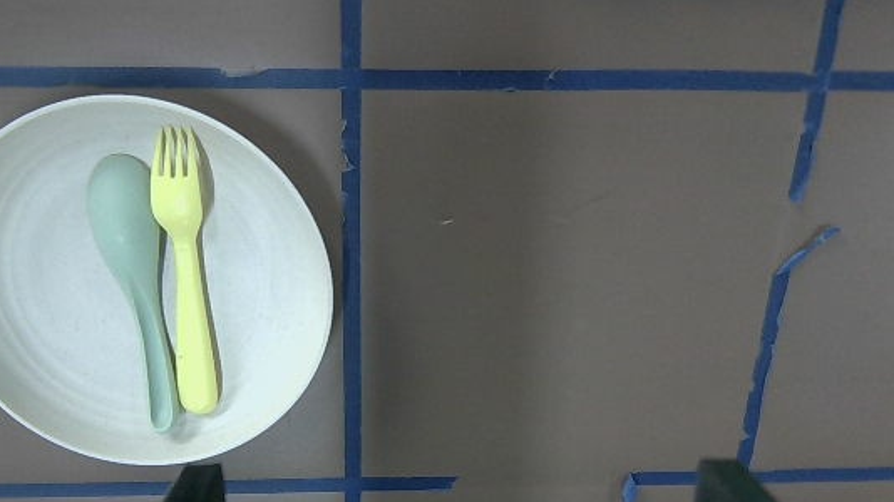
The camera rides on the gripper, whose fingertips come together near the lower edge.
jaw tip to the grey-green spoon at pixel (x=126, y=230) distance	29.2 centimetres
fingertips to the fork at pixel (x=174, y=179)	left: 13.0 centimetres, then up: 4.5 centimetres, then forward: 24.1 centimetres
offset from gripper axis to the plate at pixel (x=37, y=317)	left: 21.5 centimetres, then down: 3.0 centimetres
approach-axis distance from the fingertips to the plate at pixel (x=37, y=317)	25.9 centimetres
